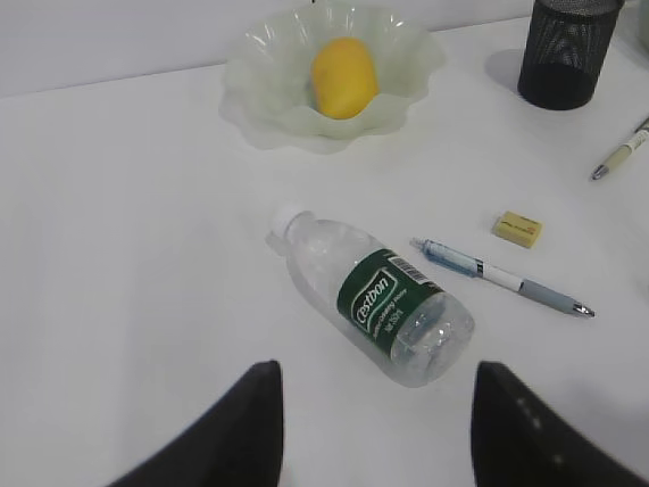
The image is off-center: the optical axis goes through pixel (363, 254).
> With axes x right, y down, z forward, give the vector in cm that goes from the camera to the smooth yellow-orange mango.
-2.1, -17.7, 53.9
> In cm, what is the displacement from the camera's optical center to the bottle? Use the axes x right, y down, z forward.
3.4, 4.5, 35.3
